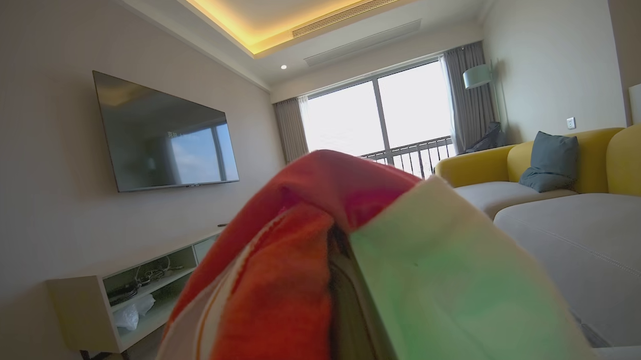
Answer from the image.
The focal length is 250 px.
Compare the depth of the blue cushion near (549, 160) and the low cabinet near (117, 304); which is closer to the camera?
It looks like the low cabinet is nearer.
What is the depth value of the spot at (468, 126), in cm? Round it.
Estimated at 315cm.
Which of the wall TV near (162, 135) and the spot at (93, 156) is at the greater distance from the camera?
The wall TV near (162, 135) is further.
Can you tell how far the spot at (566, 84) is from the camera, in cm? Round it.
Somewhere near 180cm.
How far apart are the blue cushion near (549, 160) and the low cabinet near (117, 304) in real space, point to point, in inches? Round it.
That's roughly 96in.
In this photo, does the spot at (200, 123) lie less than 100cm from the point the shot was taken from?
no
